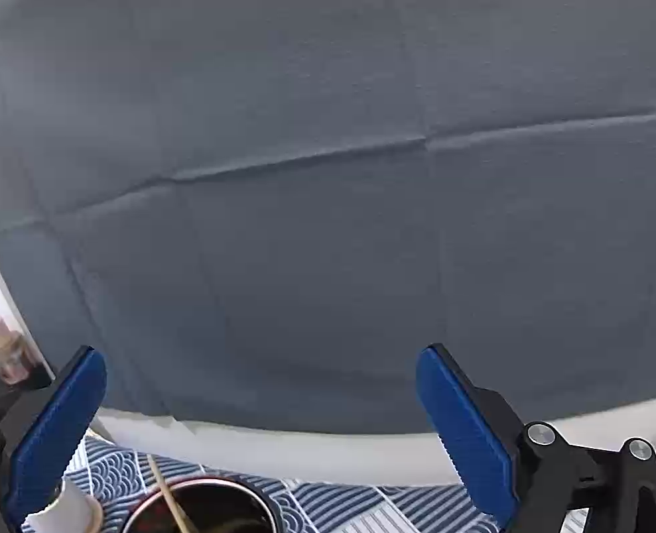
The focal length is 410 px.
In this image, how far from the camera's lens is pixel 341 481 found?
0.39 metres

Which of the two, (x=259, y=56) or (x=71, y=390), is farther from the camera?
(x=259, y=56)

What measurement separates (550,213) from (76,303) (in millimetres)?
508

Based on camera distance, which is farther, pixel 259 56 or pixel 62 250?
pixel 62 250

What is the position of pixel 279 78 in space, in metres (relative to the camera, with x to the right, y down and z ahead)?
(-0.031, -0.134, 0.269)

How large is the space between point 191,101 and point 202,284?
16.8 centimetres

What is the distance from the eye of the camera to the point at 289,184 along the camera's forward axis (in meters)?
0.31

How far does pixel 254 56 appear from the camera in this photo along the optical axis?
0.26 metres

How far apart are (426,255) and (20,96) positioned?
43.0cm

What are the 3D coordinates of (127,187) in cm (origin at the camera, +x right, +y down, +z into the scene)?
(-18.1, -7.2, 33.4)

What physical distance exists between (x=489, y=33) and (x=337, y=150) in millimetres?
140

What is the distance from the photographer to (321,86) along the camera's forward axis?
267 mm

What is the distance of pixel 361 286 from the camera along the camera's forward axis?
13.23 inches

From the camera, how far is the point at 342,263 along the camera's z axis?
329 millimetres

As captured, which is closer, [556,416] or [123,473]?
[556,416]

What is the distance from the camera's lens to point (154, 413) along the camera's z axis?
1.634ft

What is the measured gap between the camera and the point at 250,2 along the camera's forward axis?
0.24m

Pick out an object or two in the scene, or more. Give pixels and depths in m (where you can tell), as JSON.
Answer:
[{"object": "grey cloth backdrop", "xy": [356, 128], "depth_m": 0.277}, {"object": "small white pot", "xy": [67, 516], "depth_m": 0.296}, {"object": "chopstick", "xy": [185, 532]}]
